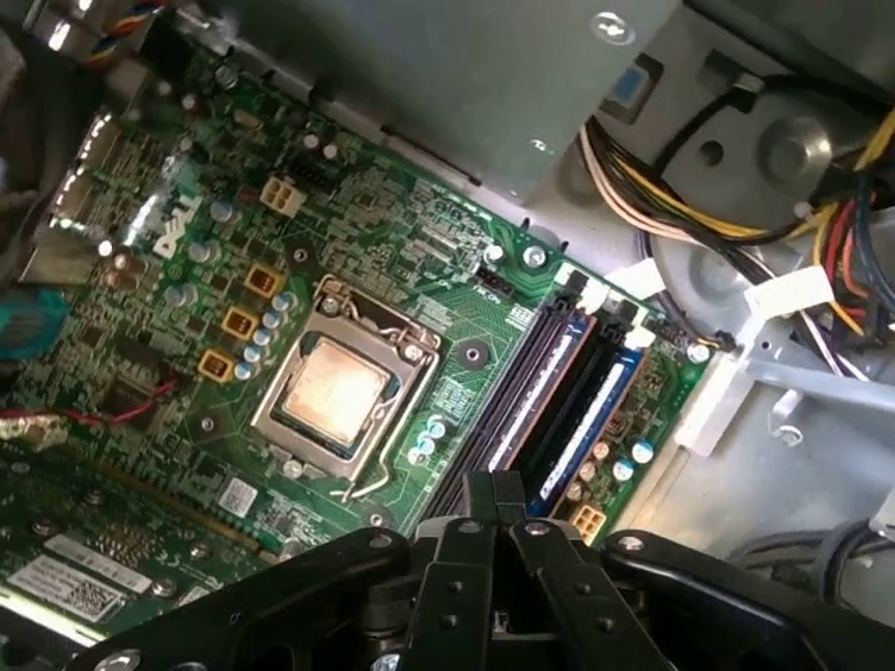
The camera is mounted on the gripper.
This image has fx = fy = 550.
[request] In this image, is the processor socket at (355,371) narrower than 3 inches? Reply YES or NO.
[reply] YES
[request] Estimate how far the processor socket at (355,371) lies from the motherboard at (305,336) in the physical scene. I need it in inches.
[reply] about 0.9 inches
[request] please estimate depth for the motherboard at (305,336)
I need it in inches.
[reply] about 8.2 inches
